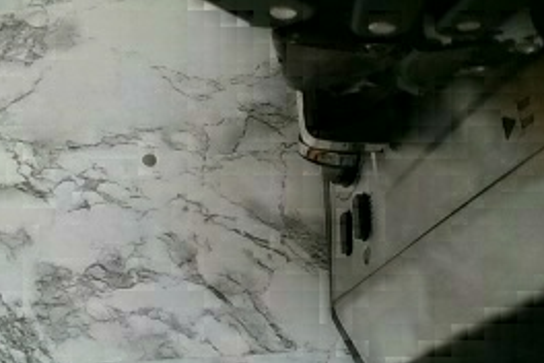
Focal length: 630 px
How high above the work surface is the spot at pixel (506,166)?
Around 0.138 m.

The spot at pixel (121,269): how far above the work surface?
Around 0.000 m.

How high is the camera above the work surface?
Around 0.249 m.

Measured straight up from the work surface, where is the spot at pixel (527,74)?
Around 0.150 m.

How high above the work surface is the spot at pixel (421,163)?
Around 0.104 m.

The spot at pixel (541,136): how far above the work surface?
Around 0.149 m.

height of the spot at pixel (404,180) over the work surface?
Around 0.093 m.

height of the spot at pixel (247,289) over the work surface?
Around 0.000 m.

